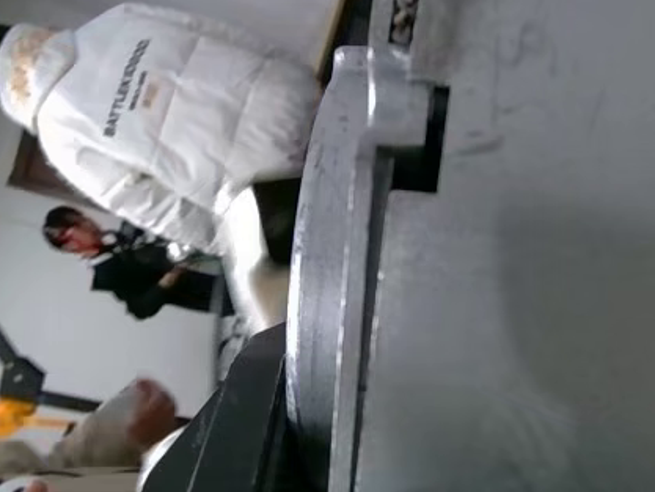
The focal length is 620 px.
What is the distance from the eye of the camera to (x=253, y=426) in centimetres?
6.7

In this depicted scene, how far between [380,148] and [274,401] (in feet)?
0.10

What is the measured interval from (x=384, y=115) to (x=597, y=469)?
38 millimetres

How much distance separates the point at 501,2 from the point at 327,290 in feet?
0.11

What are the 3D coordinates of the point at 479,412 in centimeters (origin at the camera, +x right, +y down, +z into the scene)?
(1.4, 1.5, 5.4)

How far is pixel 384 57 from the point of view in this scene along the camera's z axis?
0.06 meters

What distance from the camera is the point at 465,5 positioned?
61 mm

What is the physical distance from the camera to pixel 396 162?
0.06m

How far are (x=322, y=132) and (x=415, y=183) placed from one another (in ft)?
0.05

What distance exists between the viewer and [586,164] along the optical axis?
2.18 inches

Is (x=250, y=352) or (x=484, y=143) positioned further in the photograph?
(x=250, y=352)

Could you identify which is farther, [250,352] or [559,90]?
[250,352]

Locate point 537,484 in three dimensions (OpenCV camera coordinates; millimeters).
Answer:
(19, 21, 53)

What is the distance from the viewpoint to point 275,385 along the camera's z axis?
2.85 inches

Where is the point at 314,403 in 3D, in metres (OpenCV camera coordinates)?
(-0.001, 0.017, 0.066)

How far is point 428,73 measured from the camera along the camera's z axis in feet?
0.20

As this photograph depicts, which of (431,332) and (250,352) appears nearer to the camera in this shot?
(431,332)

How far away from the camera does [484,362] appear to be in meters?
0.05

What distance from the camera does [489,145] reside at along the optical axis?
0.187ft

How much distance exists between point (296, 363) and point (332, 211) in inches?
0.67

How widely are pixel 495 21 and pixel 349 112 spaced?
0.064 ft
